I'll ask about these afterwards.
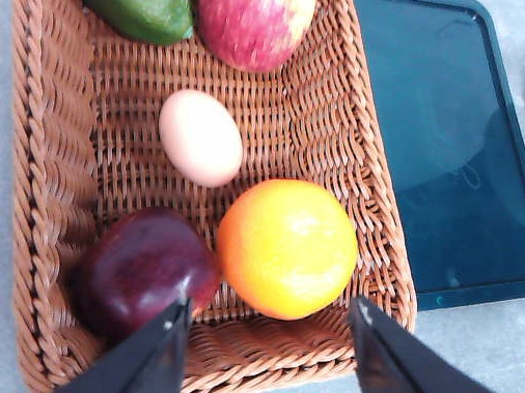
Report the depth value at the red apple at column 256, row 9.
267 mm

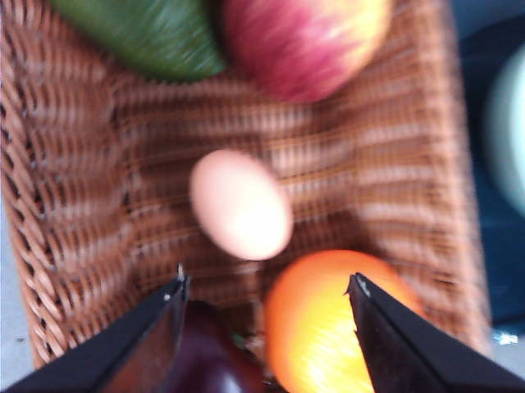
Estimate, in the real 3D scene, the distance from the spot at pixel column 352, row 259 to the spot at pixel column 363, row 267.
7 mm

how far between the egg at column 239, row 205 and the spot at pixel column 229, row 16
82 mm

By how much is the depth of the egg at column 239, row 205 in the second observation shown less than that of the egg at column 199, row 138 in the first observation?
91 mm

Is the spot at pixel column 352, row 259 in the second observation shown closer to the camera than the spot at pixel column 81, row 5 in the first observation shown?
yes

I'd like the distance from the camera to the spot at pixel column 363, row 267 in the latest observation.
177 mm

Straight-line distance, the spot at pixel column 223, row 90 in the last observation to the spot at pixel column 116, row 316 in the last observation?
130 mm

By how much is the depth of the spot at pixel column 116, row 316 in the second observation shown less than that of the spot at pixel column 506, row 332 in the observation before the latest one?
172 mm

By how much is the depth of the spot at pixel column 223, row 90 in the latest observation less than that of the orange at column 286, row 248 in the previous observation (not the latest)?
31 mm

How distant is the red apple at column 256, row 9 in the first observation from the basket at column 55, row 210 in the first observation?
153 mm

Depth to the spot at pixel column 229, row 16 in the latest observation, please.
160 mm

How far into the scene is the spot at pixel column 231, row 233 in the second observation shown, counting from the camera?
174 mm

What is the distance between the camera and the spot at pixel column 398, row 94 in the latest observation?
189 mm

